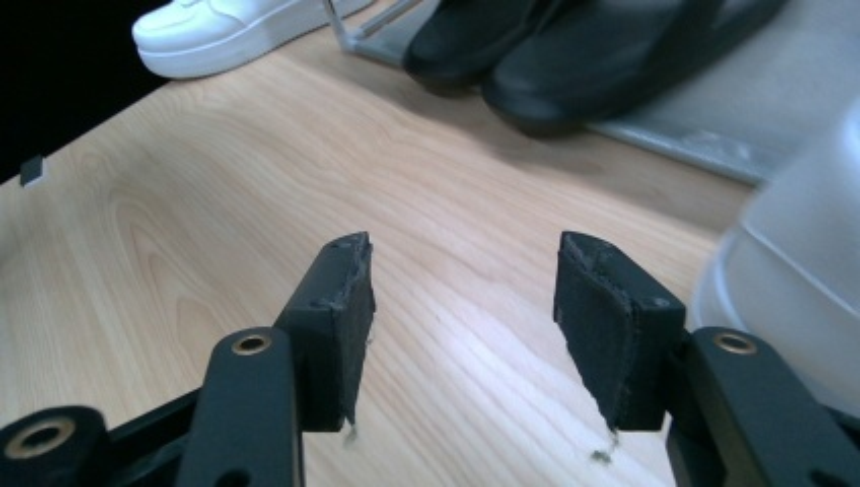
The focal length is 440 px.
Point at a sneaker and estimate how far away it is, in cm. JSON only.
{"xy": [197, 35], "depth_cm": 45.0}
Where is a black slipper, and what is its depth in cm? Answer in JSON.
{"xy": [607, 53], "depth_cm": 26.4}
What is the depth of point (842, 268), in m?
0.106
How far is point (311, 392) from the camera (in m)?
0.073
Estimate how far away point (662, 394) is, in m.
0.073
